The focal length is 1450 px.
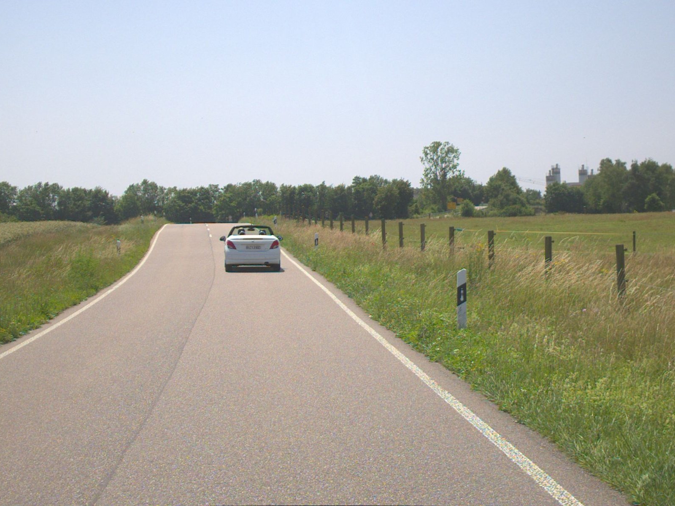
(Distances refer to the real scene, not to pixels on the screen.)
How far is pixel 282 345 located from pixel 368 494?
35.3 ft

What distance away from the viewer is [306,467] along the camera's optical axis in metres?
9.36

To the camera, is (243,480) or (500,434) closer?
(243,480)

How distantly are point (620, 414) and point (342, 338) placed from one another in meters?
10.1

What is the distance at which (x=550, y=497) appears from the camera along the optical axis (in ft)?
27.6

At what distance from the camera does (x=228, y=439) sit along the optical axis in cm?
1072

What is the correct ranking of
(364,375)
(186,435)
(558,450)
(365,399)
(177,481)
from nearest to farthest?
1. (177,481)
2. (558,450)
3. (186,435)
4. (365,399)
5. (364,375)

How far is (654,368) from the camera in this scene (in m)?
14.1

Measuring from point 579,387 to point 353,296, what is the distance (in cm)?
1910

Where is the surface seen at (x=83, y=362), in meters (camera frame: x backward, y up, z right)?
(-17.86, -1.35, -3.14)

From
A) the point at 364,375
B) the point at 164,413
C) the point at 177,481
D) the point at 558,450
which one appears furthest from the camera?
the point at 364,375

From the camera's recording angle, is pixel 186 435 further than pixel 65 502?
Yes

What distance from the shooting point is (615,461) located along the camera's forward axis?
29.8 ft

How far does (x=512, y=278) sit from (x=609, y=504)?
18595 mm

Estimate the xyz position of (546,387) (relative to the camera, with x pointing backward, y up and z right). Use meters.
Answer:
(-12.23, -1.13, 1.76)

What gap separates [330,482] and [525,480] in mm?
1206

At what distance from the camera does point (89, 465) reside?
9664 mm

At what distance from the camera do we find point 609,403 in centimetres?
1059

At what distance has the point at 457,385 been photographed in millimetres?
14434

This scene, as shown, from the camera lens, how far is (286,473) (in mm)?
9125

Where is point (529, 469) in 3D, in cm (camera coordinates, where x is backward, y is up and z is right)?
(-931, -138, 123)

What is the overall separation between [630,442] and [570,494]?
1014mm

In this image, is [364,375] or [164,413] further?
[364,375]
